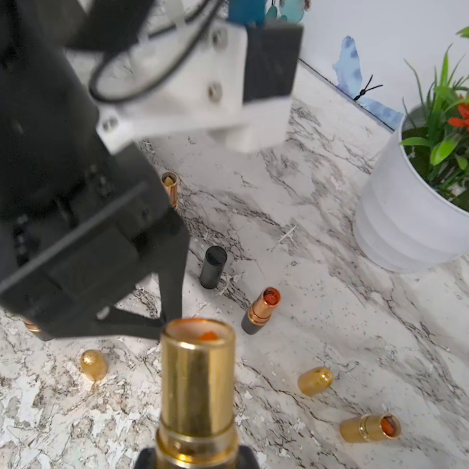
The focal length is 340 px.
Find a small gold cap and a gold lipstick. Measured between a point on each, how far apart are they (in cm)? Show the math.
Small gold cap: at (94, 365), depth ≈ 27.4 cm
Gold lipstick: at (195, 433), depth ≈ 7.2 cm
Gap in the image plane ≈ 8.4 cm
Depth gap = 27.4 - 7.2 = 20.2 cm
Total distance = √(gap in the image plane² + depth gap²) = √(8.4² + 20.2²) = 21.9 cm
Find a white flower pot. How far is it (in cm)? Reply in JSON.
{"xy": [412, 231], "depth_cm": 29.8}
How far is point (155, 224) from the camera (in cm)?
12.0
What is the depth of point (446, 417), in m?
0.31
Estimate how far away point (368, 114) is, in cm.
51.1
